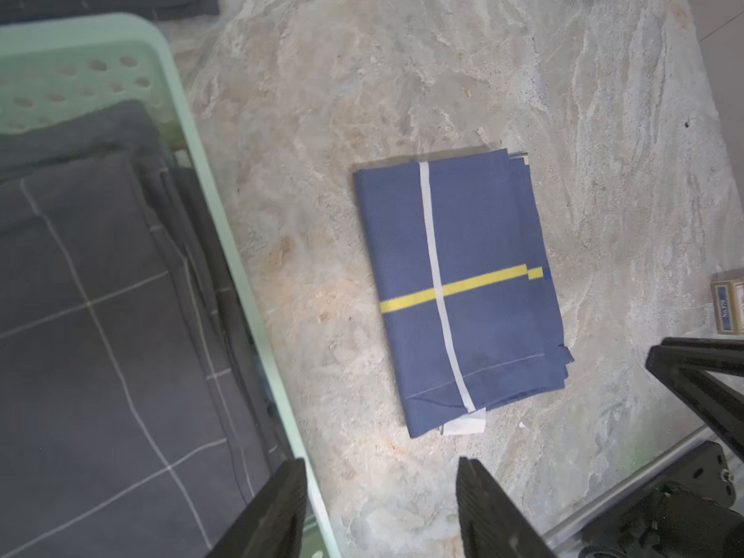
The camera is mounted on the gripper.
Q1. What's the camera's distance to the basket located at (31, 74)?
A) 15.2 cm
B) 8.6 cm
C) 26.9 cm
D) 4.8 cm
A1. A

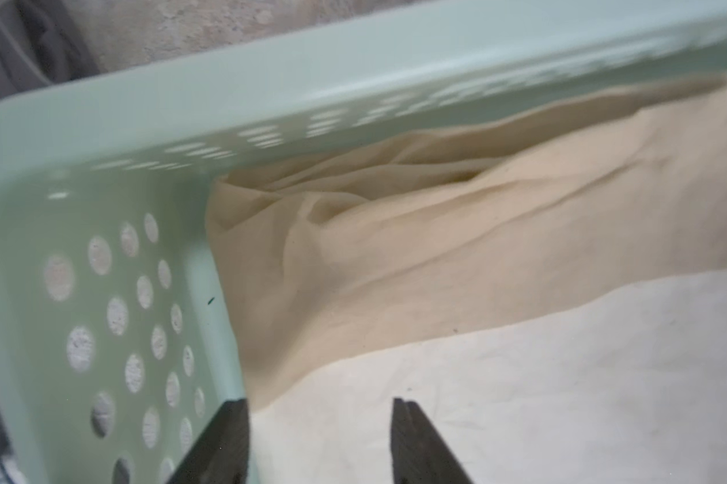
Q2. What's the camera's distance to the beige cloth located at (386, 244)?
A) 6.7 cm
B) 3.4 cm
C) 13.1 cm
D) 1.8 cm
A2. C

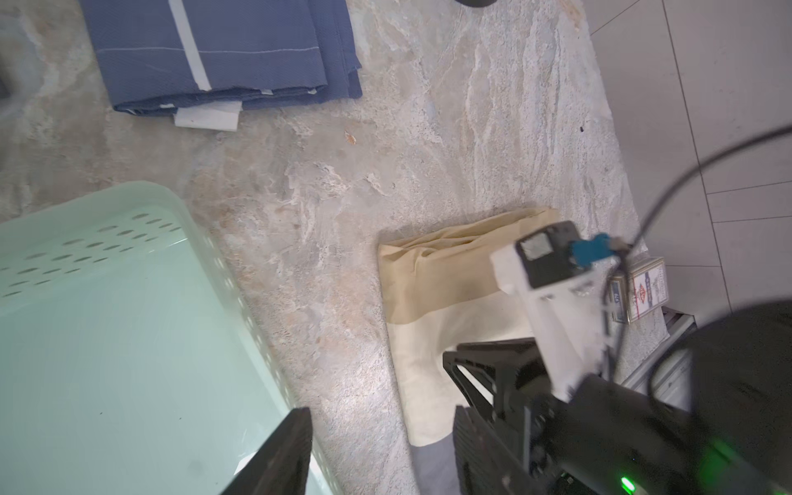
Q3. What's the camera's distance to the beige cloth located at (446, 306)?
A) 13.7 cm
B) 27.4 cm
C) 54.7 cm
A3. B

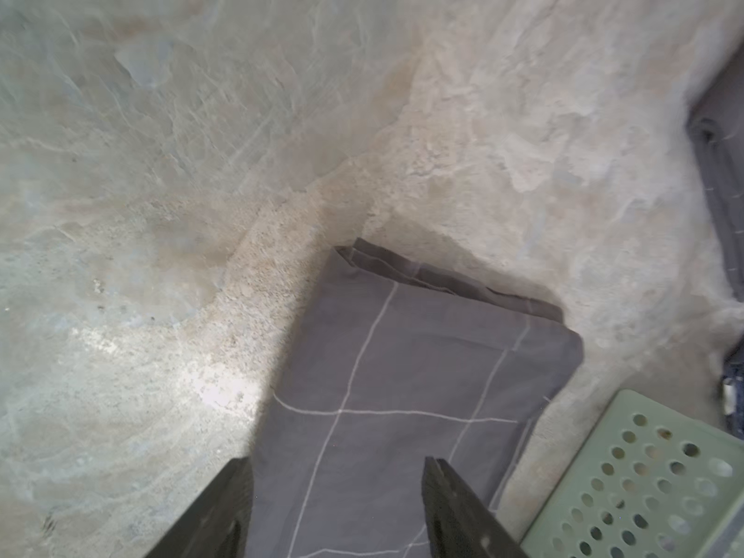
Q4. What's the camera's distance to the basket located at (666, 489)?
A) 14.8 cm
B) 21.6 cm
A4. B

